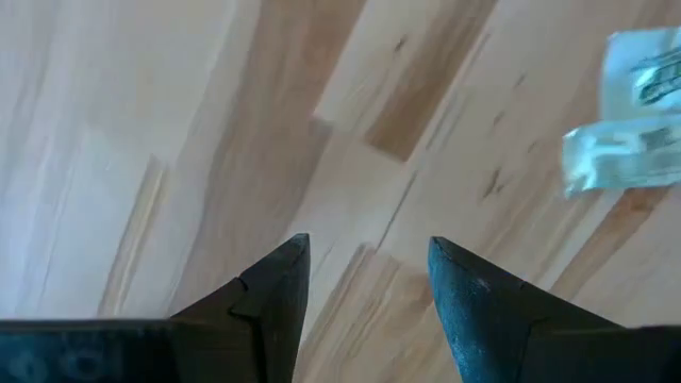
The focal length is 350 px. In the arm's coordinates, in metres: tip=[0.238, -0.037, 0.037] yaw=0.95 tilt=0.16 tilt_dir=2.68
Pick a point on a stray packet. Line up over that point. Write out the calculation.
Stray packet: at (620, 153)
Spot straight below the gripper: (368, 218)
Gap right in the picture ≈ 0.100 m
Gap up in the picture ≈ 0.029 m
Picture right, in the arm's axes = (cos(yaw), sin(yaw)) = (cos(0.95), sin(0.95)) = (0.582, 0.813)
Picture up, in the arm's axes = (-sin(yaw), cos(yaw)) = (-0.813, 0.582)
Move = gap right × picture right + gap up × picture up = 0.100 × (0.582, 0.813) + 0.029 × (-0.813, 0.582) = (0.035, 0.098) m
New position = tip + move = (0.238, -0.037) + (0.035, 0.098) = (0.273, 0.061) m
Length of the move = √(0.035² + 0.098²) = 0.104 m
Lined up before the move (within 0.02 m)? 0.104 ≥ 0.02, so no
